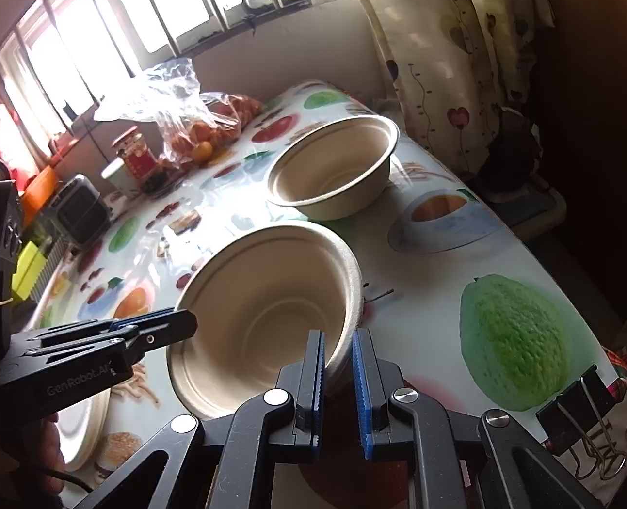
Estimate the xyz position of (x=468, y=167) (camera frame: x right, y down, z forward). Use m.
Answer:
(0.282, -0.161, 0.480)

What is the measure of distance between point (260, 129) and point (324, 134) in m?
0.285

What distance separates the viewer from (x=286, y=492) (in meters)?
0.133

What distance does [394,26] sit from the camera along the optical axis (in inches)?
15.74

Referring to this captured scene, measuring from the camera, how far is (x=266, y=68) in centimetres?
63.8

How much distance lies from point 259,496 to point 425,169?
0.282m

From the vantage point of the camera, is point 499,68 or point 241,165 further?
point 499,68

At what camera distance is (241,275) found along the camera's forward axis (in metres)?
0.204

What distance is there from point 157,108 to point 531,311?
66.8 centimetres

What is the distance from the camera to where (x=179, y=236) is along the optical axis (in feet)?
1.197

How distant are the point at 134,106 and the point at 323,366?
0.649 m

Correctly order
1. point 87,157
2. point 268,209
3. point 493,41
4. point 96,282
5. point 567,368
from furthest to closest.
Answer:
point 87,157
point 493,41
point 96,282
point 268,209
point 567,368

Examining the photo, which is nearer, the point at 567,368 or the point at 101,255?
the point at 567,368

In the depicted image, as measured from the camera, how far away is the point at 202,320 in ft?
0.626

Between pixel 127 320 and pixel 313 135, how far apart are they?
0.807 feet

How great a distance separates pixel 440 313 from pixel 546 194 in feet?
2.218

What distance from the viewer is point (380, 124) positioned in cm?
25.1

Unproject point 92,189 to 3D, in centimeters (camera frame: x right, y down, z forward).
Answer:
(-46.9, -13.9, 49.4)

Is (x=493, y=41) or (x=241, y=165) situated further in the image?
(x=493, y=41)

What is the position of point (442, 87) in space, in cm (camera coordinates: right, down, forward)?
(22.0, -29.5, 42.8)

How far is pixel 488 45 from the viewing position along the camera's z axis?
0.560 meters

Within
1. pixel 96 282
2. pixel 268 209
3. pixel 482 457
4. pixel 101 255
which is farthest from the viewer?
pixel 101 255

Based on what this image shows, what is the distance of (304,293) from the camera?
200 mm
